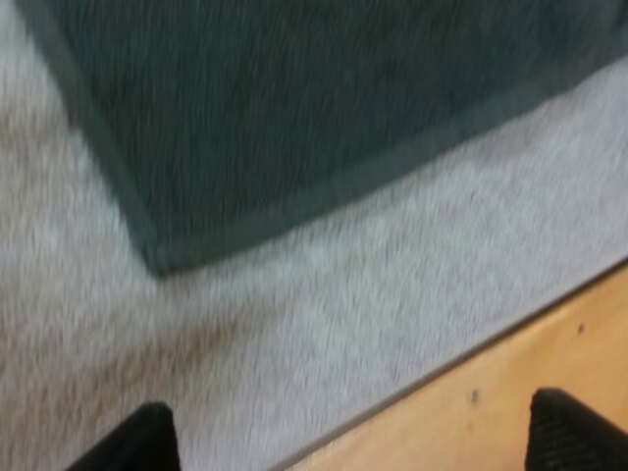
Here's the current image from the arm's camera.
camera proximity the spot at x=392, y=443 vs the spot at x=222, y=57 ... the spot at x=222, y=57
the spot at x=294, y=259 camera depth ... 242 mm
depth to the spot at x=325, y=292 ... 249 mm
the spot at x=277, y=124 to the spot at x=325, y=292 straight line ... 72 mm
